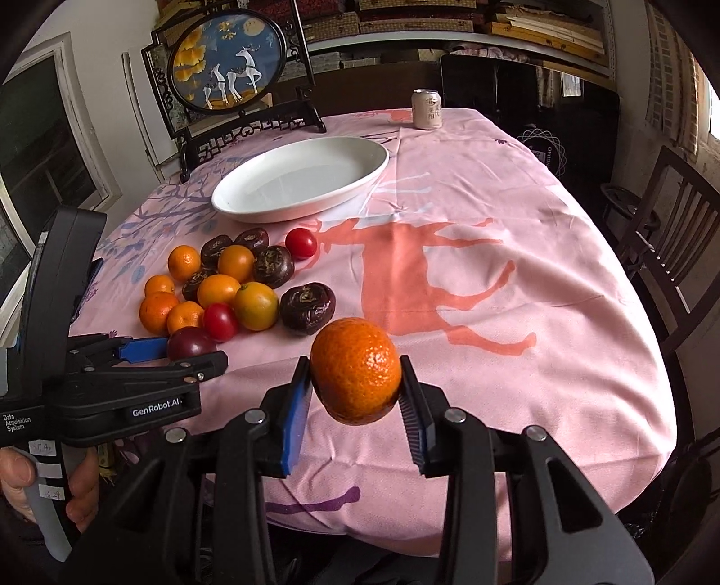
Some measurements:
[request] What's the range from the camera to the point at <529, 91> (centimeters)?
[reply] The camera is 160.7 centimeters from the point at <529, 91>.
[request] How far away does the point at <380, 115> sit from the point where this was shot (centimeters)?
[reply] It's roughly 63.3 centimeters from the lens.
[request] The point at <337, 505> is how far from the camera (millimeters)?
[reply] Approximately 117 millimeters.
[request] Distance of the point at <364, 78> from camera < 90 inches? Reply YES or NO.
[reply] YES
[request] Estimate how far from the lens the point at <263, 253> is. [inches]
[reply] 9.4 inches.
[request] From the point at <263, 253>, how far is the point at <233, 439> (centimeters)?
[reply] Looks like 19.8 centimeters.
